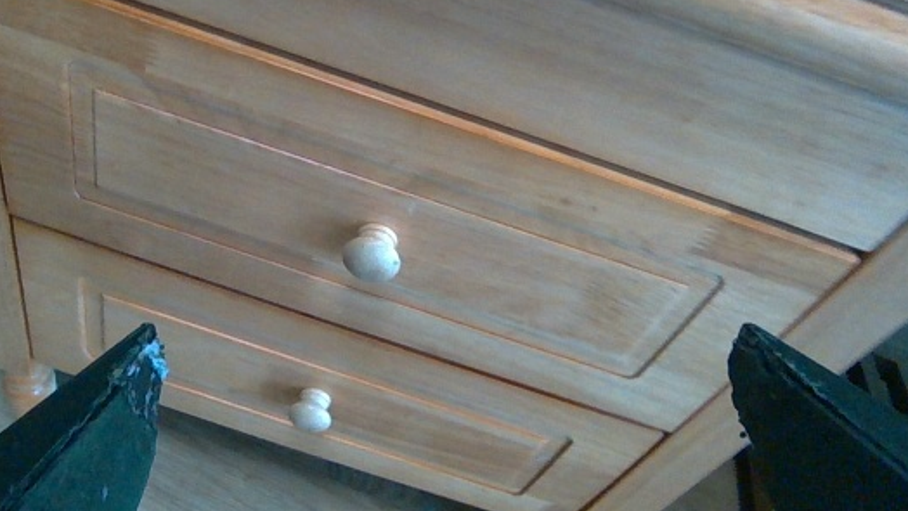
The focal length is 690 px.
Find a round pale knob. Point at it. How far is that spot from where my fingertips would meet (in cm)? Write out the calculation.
Where the fingertips would meet: pixel (432, 341), depth ≈ 10.0 cm
Round pale knob: pixel (371, 257), depth ≈ 29.4 cm
Forward = object depth - fingertip depth = 29.4 - 10.0 = 19.4 cm
Right of the fingertips ≈ -1.1 cm
Down from the fingertips ≈ 0.7 cm
Distance = √(forward² + right² + down²) = √(19.4² + (-1.1)² + 0.7²) = 19.4 cm
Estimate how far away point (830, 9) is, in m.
0.20
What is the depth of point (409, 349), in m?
0.36
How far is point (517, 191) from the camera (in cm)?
28.0
